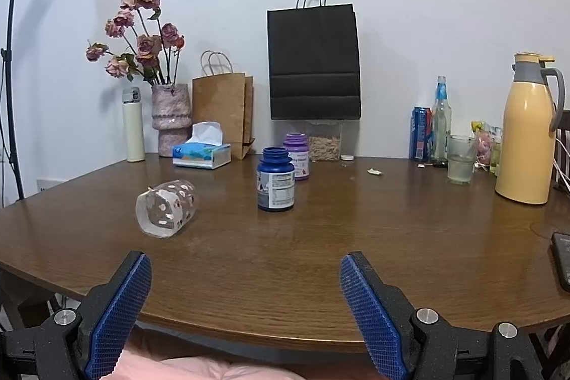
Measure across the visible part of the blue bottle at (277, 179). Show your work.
Real size ~ 6.2 cm
Opposite edges: (256, 179), (294, 179)
Size in pixels = 294 - 256 = 38 px
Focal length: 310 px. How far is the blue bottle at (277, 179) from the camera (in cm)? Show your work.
Depth = focal length * real size / size in pixels = 310 * 6.2 / 38 = 50.6 cm
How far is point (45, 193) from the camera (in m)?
0.62
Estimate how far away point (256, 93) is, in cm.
98.0
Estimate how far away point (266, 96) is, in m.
0.97
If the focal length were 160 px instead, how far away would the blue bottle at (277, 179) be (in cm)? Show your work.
Depth = focal length * real size / size in pixels = 160 * 6.2 / 38 = 26.1 cm
